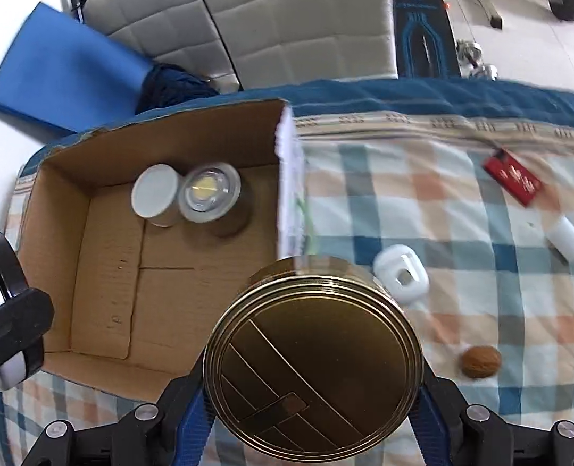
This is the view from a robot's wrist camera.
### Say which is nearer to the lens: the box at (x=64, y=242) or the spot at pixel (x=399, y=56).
box at (x=64, y=242)

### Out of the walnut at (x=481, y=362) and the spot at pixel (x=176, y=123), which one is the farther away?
spot at pixel (x=176, y=123)

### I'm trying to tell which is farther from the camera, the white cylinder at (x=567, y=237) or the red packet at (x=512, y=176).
red packet

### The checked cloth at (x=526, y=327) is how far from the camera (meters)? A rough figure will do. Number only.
0.25

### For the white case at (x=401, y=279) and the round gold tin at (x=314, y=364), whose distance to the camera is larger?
white case

